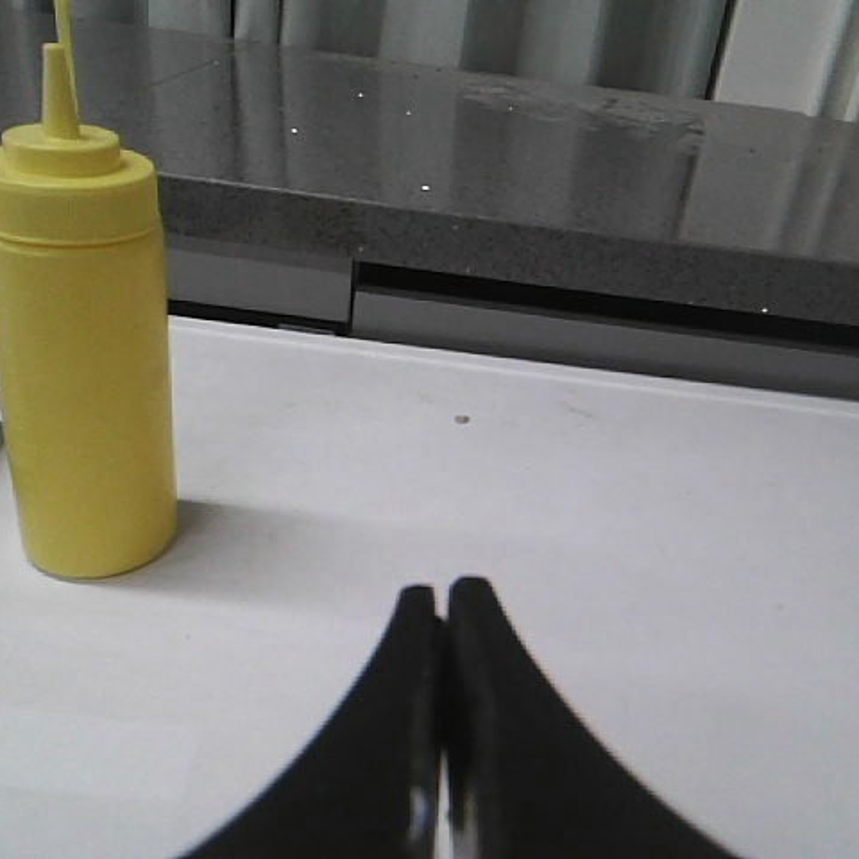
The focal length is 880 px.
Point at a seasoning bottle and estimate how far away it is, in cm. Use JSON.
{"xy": [65, 204], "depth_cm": 28.8}
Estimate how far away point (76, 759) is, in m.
0.287
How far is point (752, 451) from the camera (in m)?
0.512
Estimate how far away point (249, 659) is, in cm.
33.2
